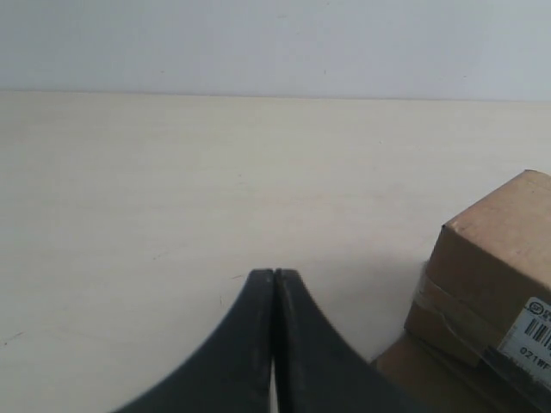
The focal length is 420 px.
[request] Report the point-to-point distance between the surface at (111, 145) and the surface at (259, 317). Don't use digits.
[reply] Forty-eight centimetres
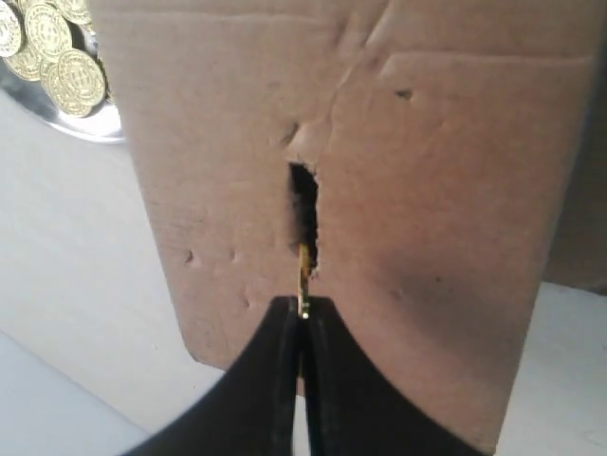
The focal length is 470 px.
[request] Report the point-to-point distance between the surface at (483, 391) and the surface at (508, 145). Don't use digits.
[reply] Nine centimetres
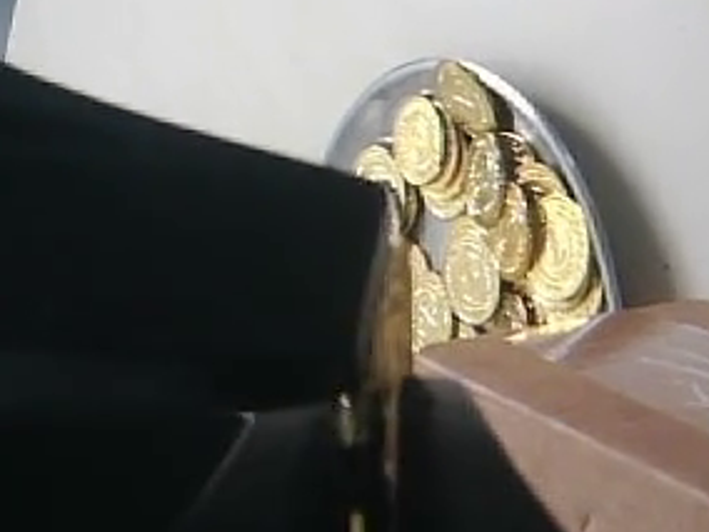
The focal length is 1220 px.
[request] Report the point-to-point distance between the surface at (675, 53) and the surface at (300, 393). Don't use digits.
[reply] Twenty-nine centimetres
